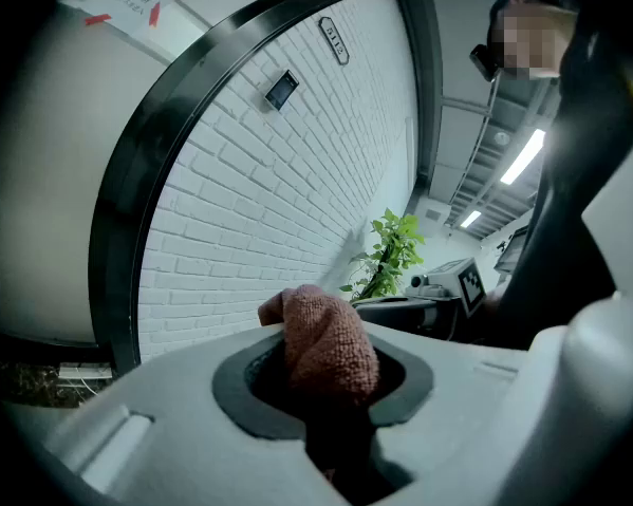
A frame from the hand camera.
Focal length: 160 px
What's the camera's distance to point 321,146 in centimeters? 67
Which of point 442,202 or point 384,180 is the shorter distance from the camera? point 384,180
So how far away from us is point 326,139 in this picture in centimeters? 67
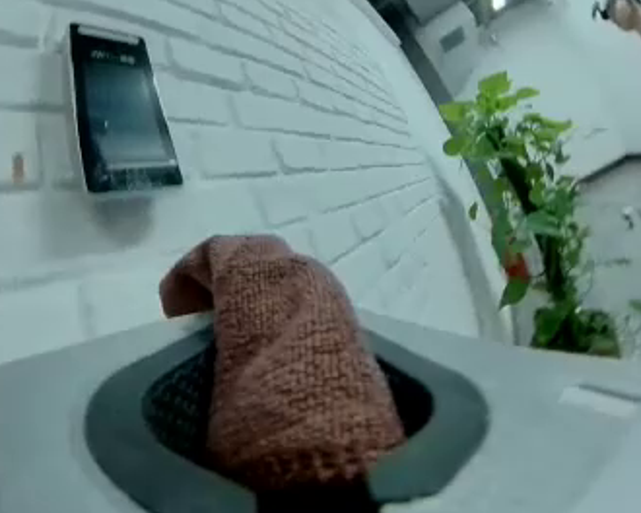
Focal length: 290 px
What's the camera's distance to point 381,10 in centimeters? 264
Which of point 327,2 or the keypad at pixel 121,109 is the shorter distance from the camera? keypad at pixel 121,109
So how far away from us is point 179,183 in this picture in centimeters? 19
